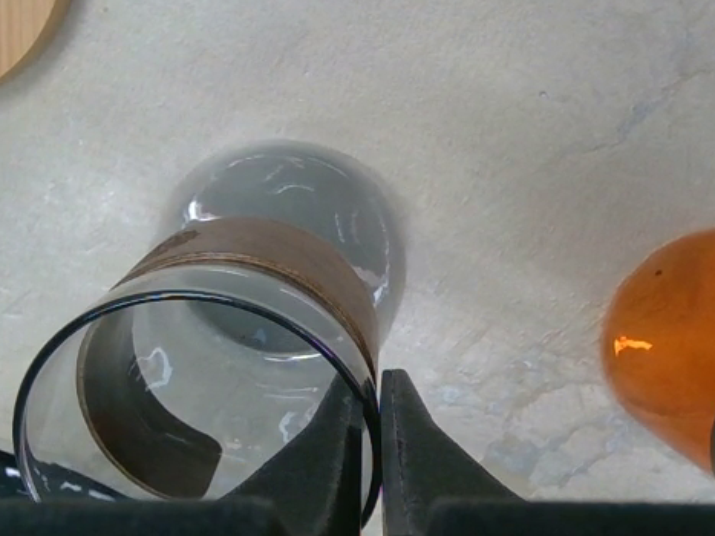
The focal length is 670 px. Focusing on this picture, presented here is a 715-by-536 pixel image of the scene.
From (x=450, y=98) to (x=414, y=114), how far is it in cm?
1.4

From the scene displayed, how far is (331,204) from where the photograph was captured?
250 mm

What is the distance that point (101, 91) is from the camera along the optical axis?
237 millimetres

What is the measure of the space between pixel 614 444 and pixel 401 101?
17.3 cm

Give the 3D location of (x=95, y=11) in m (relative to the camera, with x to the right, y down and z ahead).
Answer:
(-0.087, -0.085, 0.230)

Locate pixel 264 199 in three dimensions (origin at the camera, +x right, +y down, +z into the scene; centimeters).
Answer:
(-3.4, -2.5, 25.0)

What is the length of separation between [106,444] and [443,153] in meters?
0.154

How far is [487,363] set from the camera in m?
0.271

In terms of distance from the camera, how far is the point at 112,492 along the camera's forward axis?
0.465ft

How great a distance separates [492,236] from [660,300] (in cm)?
7.0

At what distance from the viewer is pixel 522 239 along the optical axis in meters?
0.255

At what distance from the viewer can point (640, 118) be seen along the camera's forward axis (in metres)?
0.241

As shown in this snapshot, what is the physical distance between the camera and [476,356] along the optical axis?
0.270 metres

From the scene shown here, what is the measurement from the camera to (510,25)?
23.1cm

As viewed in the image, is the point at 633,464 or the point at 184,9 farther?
the point at 633,464

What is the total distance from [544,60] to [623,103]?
0.110 ft

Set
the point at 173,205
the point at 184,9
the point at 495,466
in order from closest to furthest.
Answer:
the point at 184,9, the point at 173,205, the point at 495,466

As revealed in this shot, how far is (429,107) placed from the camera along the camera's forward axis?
0.786 ft

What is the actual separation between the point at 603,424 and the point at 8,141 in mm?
260

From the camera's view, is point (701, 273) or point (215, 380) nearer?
point (215, 380)

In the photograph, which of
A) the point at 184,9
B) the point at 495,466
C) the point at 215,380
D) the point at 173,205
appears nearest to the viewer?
the point at 215,380

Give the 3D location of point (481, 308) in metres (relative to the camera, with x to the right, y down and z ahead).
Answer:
(0.049, 0.016, 0.263)

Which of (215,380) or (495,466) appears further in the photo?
(495,466)
